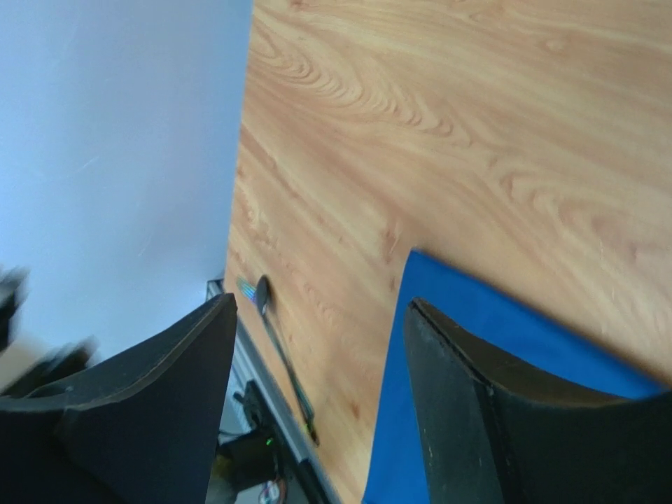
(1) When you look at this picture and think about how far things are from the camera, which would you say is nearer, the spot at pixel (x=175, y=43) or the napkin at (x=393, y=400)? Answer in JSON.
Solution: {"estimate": "napkin at (x=393, y=400)"}
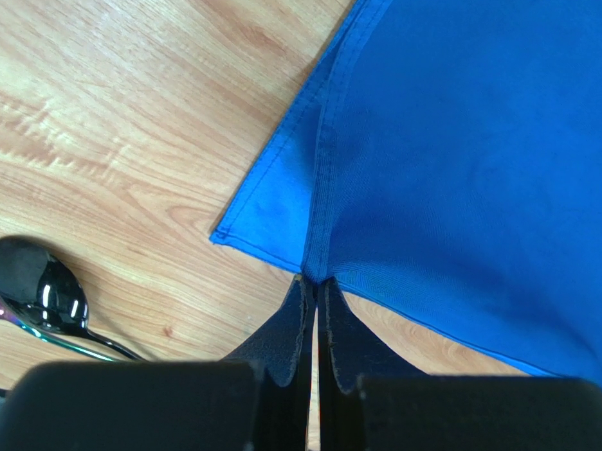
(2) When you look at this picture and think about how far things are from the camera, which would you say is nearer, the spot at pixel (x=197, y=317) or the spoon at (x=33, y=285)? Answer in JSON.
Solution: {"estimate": "spoon at (x=33, y=285)"}
